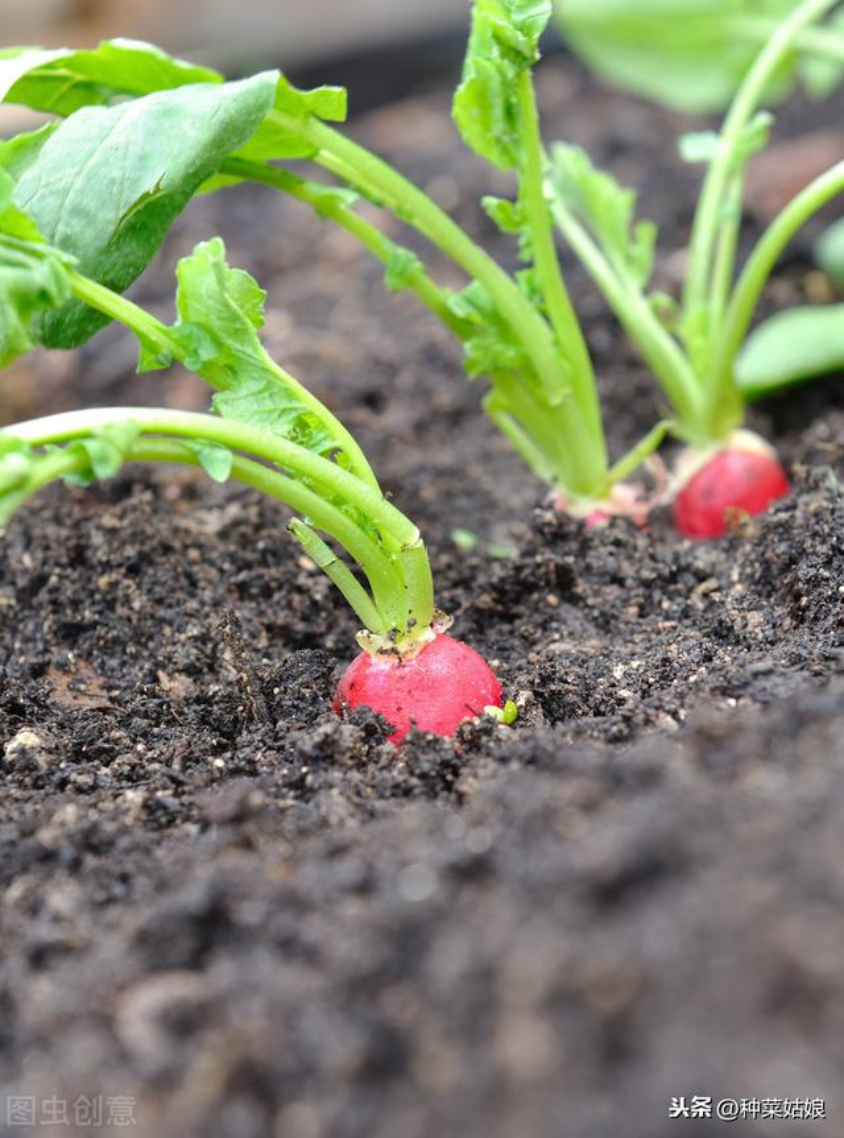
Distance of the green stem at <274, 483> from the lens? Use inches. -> 10.7 in
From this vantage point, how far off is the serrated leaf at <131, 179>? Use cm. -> 27.3 cm
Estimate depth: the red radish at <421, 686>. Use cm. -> 28.2 cm
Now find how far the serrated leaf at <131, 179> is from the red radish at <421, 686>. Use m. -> 0.089 m
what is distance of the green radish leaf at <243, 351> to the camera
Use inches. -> 10.8 in
